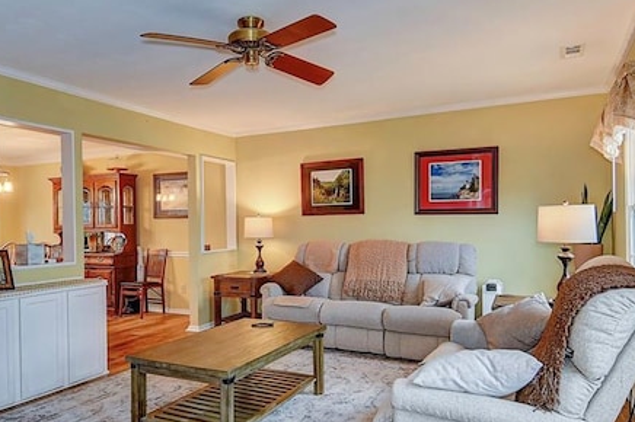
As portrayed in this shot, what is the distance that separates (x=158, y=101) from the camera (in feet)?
15.1

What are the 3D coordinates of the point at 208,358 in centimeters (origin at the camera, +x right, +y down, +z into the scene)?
(-63, 85, 272)

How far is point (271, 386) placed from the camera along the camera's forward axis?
3352mm

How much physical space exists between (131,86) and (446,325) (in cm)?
342

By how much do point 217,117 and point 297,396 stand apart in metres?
3.19

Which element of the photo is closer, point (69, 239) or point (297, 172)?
point (69, 239)

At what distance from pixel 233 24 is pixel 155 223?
474 cm

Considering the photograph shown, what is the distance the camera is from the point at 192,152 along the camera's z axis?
5578 millimetres

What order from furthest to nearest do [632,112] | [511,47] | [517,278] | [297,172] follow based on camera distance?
1. [297,172]
2. [517,278]
3. [511,47]
4. [632,112]

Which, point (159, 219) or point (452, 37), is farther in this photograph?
point (159, 219)

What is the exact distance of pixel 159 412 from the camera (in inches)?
112

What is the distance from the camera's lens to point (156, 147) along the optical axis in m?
5.05

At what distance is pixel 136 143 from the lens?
4787mm

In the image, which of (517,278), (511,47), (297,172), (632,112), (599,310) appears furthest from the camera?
(297,172)

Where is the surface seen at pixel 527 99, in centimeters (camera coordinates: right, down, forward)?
(206, -109, 484)

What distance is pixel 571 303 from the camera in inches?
71.4

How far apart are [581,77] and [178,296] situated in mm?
5558

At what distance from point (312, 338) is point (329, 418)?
1.87ft

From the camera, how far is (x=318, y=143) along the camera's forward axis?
5872mm

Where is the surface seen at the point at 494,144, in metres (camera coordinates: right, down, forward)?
(1.80, -0.67, 4.99)

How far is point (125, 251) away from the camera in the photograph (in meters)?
6.91

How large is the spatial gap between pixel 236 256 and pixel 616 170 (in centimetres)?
429

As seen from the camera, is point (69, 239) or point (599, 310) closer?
point (599, 310)
